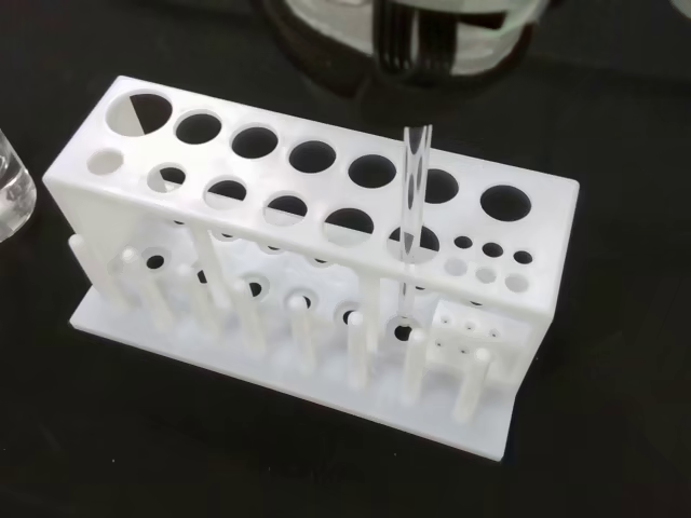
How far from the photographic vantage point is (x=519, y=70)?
456 millimetres

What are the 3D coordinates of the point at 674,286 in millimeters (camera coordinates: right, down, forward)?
(177, 14, 362)

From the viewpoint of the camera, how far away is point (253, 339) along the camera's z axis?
1.059 feet

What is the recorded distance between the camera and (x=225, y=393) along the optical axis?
1.094 ft

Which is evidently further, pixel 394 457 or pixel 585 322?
pixel 585 322

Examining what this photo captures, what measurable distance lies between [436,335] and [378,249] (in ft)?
0.259

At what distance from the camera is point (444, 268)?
0.266m

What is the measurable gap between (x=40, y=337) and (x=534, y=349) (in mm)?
253

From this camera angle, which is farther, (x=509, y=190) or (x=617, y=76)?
(x=617, y=76)

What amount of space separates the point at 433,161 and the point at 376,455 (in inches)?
5.57

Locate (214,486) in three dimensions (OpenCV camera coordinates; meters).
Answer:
(-0.062, 0.105, 0.309)

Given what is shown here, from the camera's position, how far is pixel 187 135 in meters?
0.324

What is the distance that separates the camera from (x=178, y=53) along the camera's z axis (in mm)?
474

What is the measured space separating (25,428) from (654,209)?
0.361m

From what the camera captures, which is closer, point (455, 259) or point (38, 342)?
point (455, 259)

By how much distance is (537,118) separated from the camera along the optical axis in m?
0.432

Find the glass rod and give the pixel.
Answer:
(410, 209)

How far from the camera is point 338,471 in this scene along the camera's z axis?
0.311 metres

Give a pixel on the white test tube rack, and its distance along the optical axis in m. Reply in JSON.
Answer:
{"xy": [270, 276], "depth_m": 0.366}
